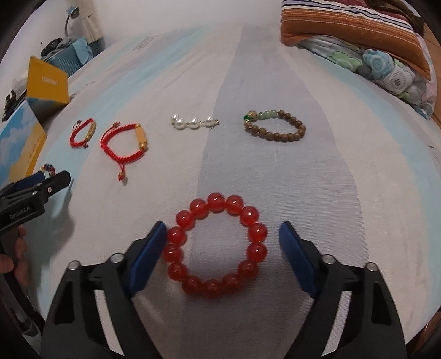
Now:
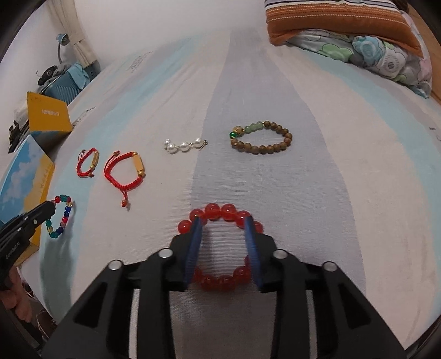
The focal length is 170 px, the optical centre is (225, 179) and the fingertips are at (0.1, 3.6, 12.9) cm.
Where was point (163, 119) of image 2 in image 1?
[170, 96]
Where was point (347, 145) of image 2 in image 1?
[355, 147]
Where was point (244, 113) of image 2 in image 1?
[257, 101]
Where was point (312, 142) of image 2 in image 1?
[324, 139]
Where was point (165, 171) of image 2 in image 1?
[171, 146]
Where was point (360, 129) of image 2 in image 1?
[367, 135]
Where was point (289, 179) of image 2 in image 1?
[301, 170]
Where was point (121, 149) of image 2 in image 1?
[123, 121]
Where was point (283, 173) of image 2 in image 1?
[296, 162]
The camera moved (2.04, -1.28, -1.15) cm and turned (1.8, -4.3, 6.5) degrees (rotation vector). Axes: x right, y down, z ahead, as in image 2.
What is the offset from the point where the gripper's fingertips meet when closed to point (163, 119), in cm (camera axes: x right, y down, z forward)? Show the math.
Same point in image 1: (170, 96)
Lens distortion: too large to triangulate
Depth ≈ 24.7 cm
Right of the camera ≈ -9.8 cm
Down from the camera ≈ -9.7 cm
Offset = (right, down, depth) - fingertips = (-9.8, -9.7, 24.7) - (0.1, 3.6, 12.9) = (-9.9, -13.3, 11.8) cm
If I closed now, would that point be between the fingertips? no
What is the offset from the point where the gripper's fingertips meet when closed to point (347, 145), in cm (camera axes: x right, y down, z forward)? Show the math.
Same point in image 1: (355, 147)
Lens distortion: too large to triangulate
Depth ≈ 16.3 cm
Right of the camera ≈ 14.7 cm
Down from the camera ≈ -4.1 cm
Offset = (right, down, depth) - fingertips = (14.7, -4.1, 16.3) - (0.1, 3.6, 12.9) = (14.6, -7.7, 3.4) cm
If I closed now, would that point be between the fingertips? no
